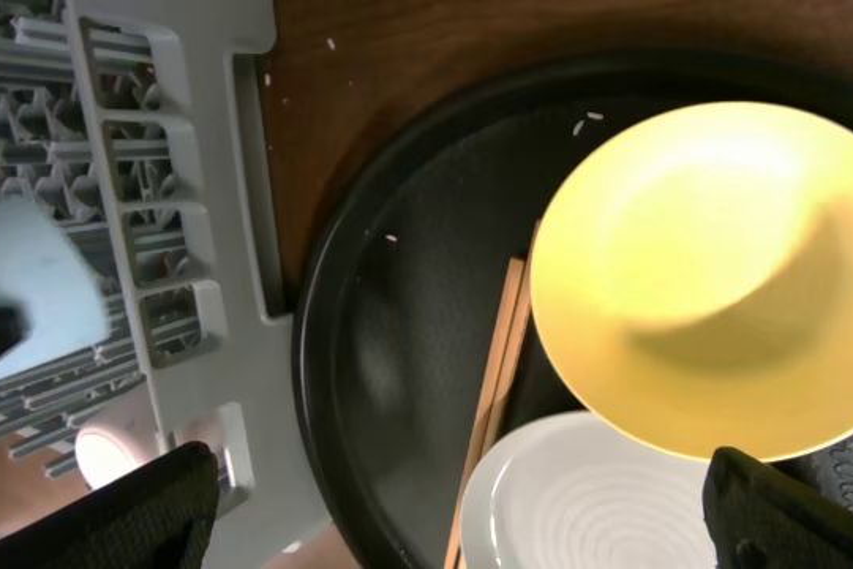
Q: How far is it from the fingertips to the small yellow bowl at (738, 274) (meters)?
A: 0.157m
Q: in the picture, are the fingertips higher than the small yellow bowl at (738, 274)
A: no
